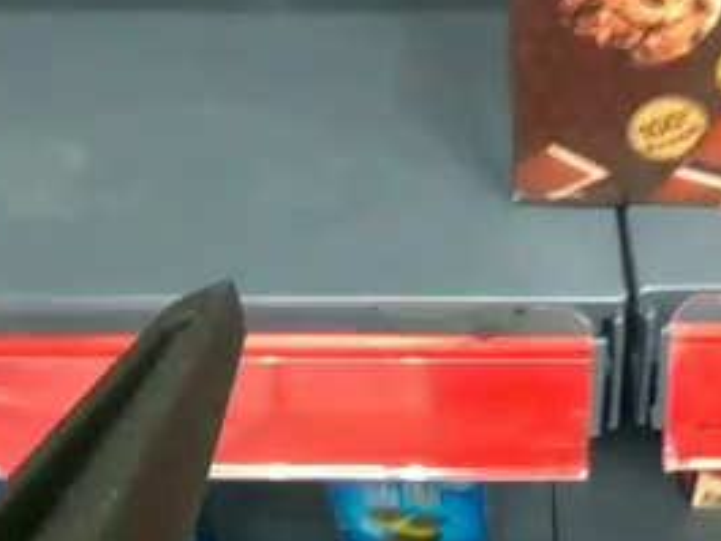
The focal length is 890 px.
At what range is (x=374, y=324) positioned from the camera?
0.230 metres

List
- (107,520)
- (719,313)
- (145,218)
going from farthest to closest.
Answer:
(145,218), (719,313), (107,520)

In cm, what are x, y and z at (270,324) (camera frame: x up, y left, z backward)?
(-1.4, 2.2, -23.6)

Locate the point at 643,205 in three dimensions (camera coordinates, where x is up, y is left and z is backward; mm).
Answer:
(18, -78, -237)

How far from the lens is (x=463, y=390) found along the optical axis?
225 mm

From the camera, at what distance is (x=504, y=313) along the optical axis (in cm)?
22.3

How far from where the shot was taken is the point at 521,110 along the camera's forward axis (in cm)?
22.2

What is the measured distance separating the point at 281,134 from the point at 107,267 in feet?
0.220

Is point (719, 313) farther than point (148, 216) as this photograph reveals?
No

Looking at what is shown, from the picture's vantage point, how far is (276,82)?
0.304 metres

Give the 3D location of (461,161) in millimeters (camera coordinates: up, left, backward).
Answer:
(32, -30, -264)

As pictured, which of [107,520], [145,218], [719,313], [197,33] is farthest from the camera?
[197,33]

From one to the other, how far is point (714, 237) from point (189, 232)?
0.143m

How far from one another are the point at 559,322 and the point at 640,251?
1.26 inches

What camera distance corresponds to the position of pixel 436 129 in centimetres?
27.7

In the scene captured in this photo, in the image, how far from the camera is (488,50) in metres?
0.304

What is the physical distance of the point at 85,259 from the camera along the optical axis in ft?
0.836

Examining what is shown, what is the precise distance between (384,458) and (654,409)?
0.073 metres

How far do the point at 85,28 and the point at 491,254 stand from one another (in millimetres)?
184

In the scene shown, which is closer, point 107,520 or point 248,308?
point 107,520

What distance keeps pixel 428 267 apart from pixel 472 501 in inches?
13.89

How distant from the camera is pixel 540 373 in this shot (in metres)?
0.220

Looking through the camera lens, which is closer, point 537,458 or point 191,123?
point 537,458
